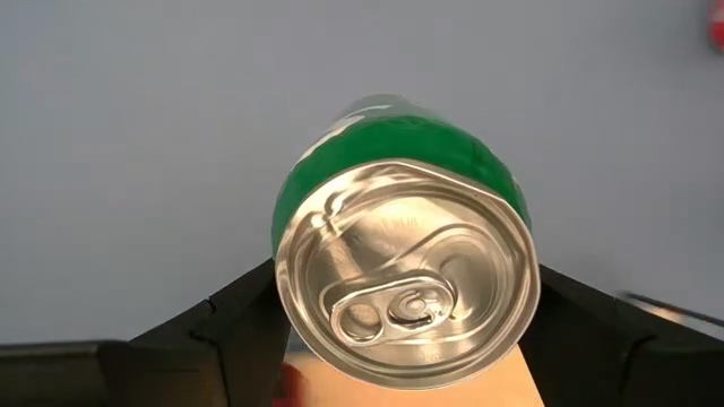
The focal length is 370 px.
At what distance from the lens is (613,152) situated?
33.9cm

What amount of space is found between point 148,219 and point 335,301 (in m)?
0.252

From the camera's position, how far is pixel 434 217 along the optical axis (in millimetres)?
71

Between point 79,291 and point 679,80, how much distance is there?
54.7cm

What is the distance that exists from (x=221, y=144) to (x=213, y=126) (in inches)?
0.57

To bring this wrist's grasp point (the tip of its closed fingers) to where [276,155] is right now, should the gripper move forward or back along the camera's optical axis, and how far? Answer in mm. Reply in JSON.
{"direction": "forward", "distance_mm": 175}

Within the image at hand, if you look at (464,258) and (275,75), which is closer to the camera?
(464,258)

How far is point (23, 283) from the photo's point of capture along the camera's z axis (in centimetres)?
26.3

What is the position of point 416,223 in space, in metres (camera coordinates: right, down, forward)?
(0.010, 0.003, 0.071)

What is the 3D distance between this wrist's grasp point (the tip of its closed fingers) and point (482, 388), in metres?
0.231

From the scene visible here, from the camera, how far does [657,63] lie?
33.7 cm

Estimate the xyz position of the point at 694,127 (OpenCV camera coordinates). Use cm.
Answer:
(31.9, -7.8, 35.1)

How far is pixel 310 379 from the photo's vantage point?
260 mm

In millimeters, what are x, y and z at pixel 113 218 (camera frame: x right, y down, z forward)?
(-186, 9, 269)

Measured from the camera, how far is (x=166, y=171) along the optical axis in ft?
0.891

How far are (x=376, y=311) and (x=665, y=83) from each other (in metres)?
0.410

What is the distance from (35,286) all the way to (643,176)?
20.51 inches

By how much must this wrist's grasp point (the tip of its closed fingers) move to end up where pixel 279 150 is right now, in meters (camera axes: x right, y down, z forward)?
(-0.076, -0.063, 0.175)

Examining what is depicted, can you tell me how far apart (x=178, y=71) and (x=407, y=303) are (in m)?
0.269

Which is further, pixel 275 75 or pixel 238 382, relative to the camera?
pixel 275 75

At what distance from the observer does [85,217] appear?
265 millimetres

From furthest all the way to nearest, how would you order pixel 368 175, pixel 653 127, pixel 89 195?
pixel 653 127, pixel 89 195, pixel 368 175

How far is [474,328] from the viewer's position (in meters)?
0.078

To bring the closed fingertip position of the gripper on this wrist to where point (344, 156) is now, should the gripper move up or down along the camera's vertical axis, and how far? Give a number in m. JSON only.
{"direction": "up", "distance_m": 0.029}

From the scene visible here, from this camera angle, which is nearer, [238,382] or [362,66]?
[238,382]

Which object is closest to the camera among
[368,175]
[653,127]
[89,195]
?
[368,175]

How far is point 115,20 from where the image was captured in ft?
0.842
